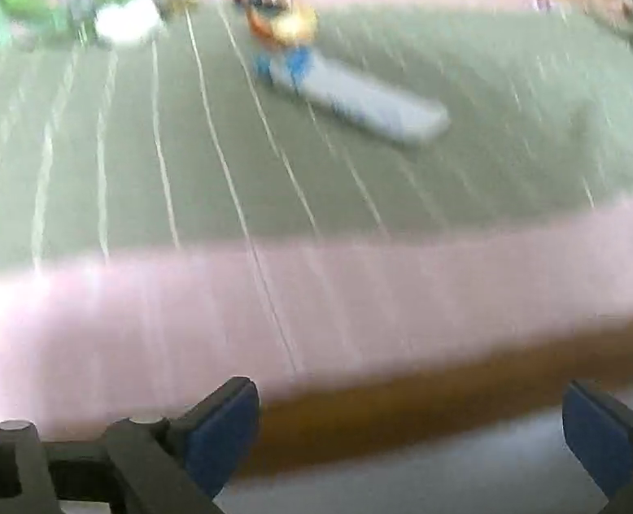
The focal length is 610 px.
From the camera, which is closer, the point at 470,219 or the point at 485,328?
the point at 485,328

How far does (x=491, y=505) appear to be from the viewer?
0.36 m

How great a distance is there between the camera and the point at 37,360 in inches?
7.52

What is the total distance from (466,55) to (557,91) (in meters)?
0.08

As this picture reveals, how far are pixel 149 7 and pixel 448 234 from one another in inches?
11.77

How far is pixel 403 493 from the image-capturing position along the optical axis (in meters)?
0.32

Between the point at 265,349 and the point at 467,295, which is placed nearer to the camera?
the point at 265,349

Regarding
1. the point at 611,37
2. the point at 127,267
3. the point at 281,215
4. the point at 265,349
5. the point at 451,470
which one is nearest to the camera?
the point at 265,349

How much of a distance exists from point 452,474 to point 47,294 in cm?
23.3

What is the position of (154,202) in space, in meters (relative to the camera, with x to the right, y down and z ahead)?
(-0.073, -0.024, 0.264)

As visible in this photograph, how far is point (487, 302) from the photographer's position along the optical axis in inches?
9.06

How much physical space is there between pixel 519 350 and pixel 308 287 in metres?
0.08

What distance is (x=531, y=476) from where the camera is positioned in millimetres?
357

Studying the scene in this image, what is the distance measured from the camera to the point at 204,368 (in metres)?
0.20

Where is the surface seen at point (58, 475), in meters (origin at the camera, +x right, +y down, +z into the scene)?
(-0.040, 0.033, 0.082)

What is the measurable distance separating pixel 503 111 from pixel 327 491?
255 millimetres

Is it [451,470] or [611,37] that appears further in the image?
[611,37]

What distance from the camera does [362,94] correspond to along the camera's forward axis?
364 millimetres

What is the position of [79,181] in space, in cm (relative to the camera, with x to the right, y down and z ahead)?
(-11.4, -3.4, 27.3)

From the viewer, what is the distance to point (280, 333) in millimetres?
211

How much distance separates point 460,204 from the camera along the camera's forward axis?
0.28 metres

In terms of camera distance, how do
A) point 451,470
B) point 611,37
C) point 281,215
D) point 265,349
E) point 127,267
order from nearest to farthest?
point 265,349 < point 127,267 < point 281,215 < point 451,470 < point 611,37

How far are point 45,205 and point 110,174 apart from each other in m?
0.04
